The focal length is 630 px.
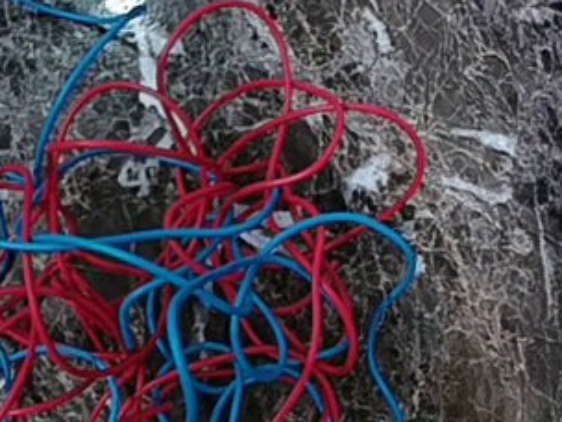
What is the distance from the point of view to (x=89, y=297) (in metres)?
0.17

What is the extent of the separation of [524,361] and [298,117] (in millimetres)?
103

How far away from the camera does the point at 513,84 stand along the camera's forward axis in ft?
0.65

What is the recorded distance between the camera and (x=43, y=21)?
18.6 centimetres

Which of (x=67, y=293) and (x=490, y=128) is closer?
(x=67, y=293)

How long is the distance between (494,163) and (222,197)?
0.282 feet

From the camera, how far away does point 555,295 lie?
190 mm

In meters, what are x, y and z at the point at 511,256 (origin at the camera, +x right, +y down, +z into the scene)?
(0.072, 0.015, 0.190)

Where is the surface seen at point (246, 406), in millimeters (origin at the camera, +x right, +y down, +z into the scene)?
(-8, 56, 176)

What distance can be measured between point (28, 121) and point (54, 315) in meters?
0.06

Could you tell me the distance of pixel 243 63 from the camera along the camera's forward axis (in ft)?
0.62

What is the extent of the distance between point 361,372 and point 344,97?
82 mm

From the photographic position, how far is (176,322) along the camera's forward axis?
168 mm

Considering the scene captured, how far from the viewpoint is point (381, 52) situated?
19.5cm

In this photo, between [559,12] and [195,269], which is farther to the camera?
[559,12]

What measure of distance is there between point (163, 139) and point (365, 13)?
0.08 metres

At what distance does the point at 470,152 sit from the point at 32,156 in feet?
0.44

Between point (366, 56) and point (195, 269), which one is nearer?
point (195, 269)

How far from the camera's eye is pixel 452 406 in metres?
0.18

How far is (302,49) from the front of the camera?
0.19 metres

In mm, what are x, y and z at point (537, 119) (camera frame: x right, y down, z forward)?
(85, -28, 198)
